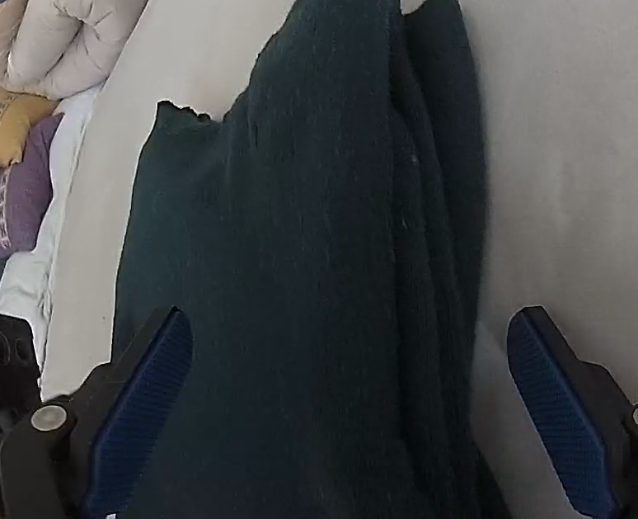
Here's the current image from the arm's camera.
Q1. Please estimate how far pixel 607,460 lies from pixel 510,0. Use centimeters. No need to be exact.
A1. 17cm

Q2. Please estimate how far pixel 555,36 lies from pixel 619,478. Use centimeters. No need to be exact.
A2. 15cm

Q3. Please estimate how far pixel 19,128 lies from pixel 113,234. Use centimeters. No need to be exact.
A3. 99cm

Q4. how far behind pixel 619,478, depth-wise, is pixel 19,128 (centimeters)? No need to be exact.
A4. 125cm

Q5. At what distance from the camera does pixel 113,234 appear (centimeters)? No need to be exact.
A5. 63cm

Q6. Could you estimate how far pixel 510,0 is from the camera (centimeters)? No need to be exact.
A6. 17cm

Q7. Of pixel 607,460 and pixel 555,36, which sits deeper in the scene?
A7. pixel 555,36

